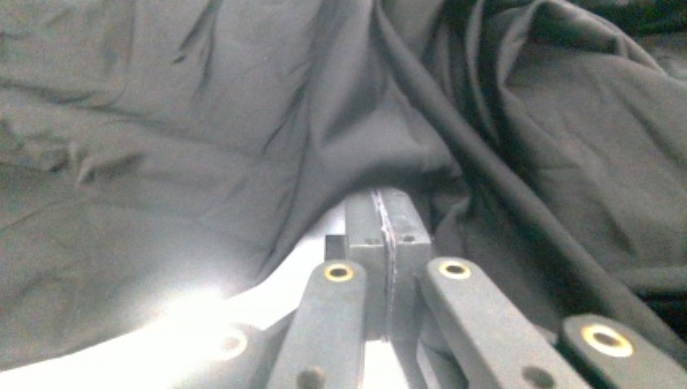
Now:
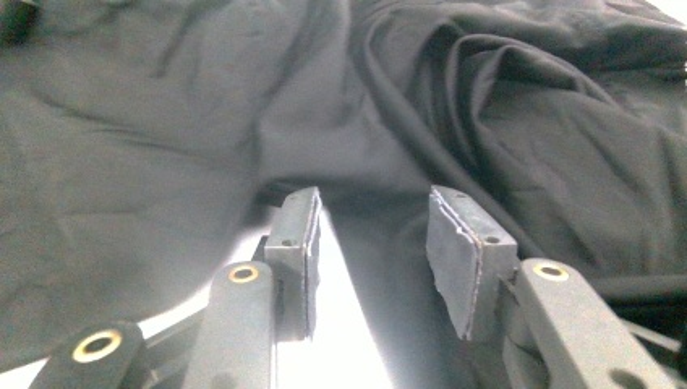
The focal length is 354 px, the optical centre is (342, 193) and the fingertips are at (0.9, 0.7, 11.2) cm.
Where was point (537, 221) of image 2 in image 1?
[569, 203]
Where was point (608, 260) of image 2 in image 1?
[647, 247]
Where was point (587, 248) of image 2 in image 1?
[624, 234]
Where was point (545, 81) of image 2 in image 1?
[582, 44]
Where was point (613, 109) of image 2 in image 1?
[659, 75]
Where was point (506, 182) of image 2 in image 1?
[534, 158]
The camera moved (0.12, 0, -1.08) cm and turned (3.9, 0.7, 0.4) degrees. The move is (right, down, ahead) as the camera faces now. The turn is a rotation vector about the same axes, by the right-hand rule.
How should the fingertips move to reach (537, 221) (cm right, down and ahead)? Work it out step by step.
In image 1: (569, 203)
Lens distortion: small
Corrected for the turn = (569, 203) rotated by (-3.9, -0.7, -0.4) degrees = (564, 225)
Disparity in x = 564 − 537 = 27 px
Pixels from centre = 564 − 342 = 222 px
Depth = (focal length × move right − pixels from centre × move ahead) / disparity = (354 × 0.12 − 222 × (-1.08)) / 27 = (42.48 − (-239.76)) / 27 = 282.24 / 27 = 10.5 cm
Right of the camera = (x − centre x) × depth / focal length = (537 − 342) × 10.5 / 354 = 5.8 cm
Down from the camera = (y − centre y) × depth / focal length = (221 − 193) × 10.5 / 354 = 0.8 cm
Offset = (right, down, depth) − fingertips = (5.8, 0.8, 10.5) − (0.9, 0.7, 11.2) = (4.9, 0.1, -0.7) cm
Would closing now pinch that exact spot? maybe
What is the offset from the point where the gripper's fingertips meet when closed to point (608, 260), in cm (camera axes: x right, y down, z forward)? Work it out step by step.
In image 1: (647, 247)
Lens distortion: small
Corrected for the turn = (647, 247) rotated by (-3.9, -0.7, -0.4) degrees = (644, 269)
Disparity in x = 644 − 608 = 36 px
Pixels from centre = 644 − 342 = 302 px
Depth = (focal length × move right − pixels from centre × move ahead) / disparity = (354 × 0.12 − 302 × (-1.08)) / 36 = (42.48 − (-326.16)) / 36 = 368.64 / 36 = 10.2 cm
Right of the camera = (x − centre x) × depth / focal length = (608 − 342) × 10.2 / 354 = 7.7 cm
Down from the camera = (y − centre y) × depth / focal length = (260 − 193) × 10.2 / 354 = 1.9 cm
Offset = (right, down, depth) − fingertips = (7.7, 1.9, 10.2) − (0.9, 0.7, 11.2) = (6.8, 1.2, -1.0) cm
Would closing now pinch that exact spot? no
